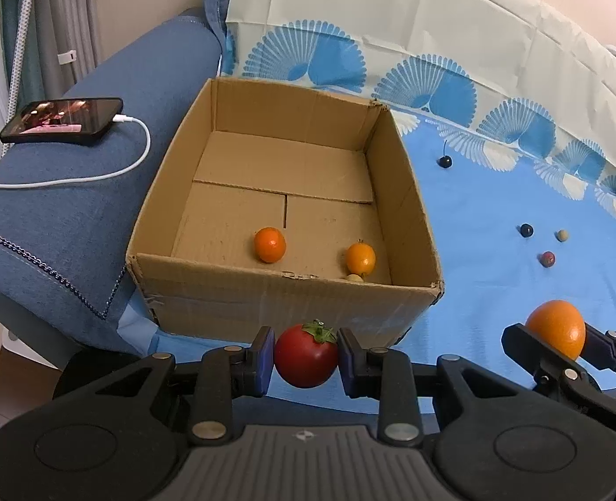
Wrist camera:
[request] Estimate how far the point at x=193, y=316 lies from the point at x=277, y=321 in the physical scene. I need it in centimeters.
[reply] 8.3 cm
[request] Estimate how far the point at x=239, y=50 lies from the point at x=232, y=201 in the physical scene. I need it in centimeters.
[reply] 40.9 cm
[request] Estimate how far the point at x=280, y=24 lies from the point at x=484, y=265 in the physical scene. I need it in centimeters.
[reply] 61.4 cm
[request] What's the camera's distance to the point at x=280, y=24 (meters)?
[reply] 0.571 m
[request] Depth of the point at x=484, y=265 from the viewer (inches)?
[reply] 18.8 in
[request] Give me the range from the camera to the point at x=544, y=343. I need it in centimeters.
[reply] 12.3 cm
